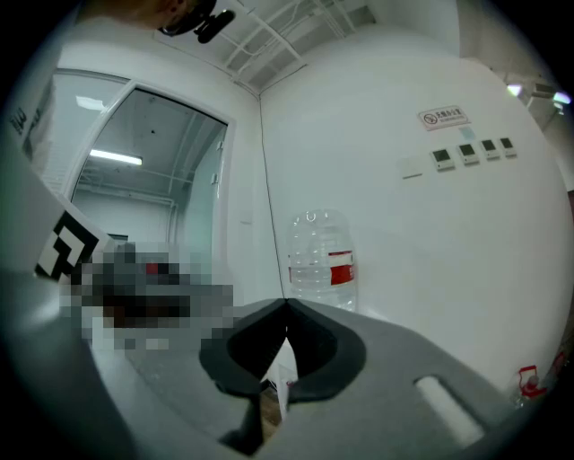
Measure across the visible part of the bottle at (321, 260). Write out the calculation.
Real span ≈ 23.0 cm
Edge pixels: (290, 261), (354, 259)
Span in the image = sqrt((354 - 290)^2 + (261 - 259)^2) = 64 px
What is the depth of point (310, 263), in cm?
43.6
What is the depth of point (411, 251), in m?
0.420
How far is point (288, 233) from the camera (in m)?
0.545
